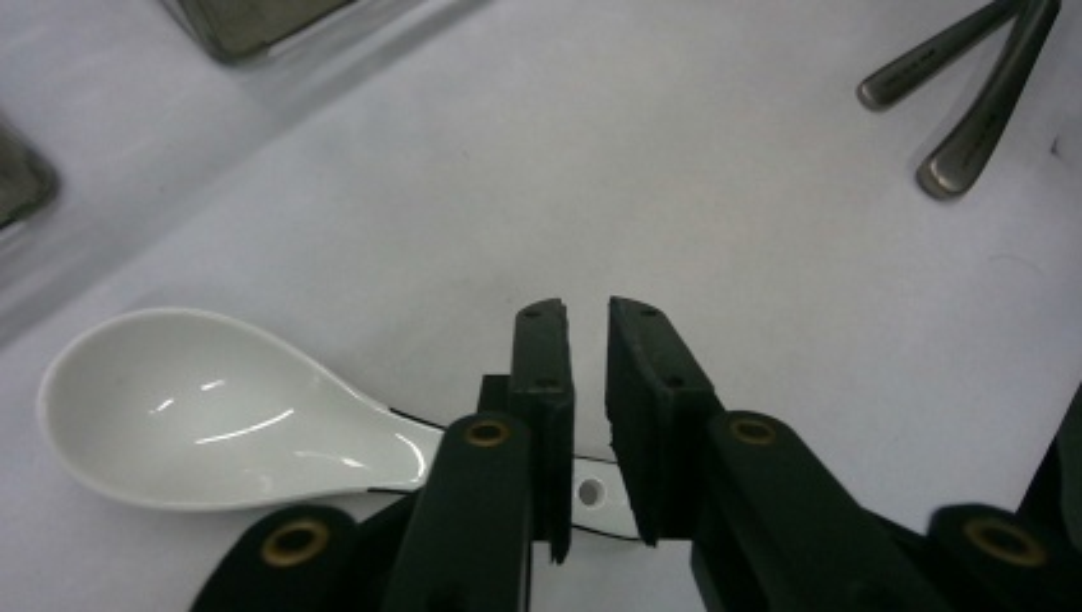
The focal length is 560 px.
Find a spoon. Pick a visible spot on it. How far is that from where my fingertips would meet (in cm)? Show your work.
Where the fingertips would meet: pixel (588, 343), depth ≈ 11.4 cm
Spoon: pixel (218, 416), depth ≈ 13.3 cm
Ahead = object depth - fingertip depth = 13.3 - 11.4 = 1.9 cm
Right of the fingertips ≈ -8.7 cm
Down from the fingertips ≈ 1.9 cm
Straight-line distance = √(ahead² + right² + down²) = √(1.9² + (-8.7)² + 1.9²) = 9.1 cm
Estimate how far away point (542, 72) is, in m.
0.180
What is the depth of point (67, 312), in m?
0.135
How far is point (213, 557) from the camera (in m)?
0.123
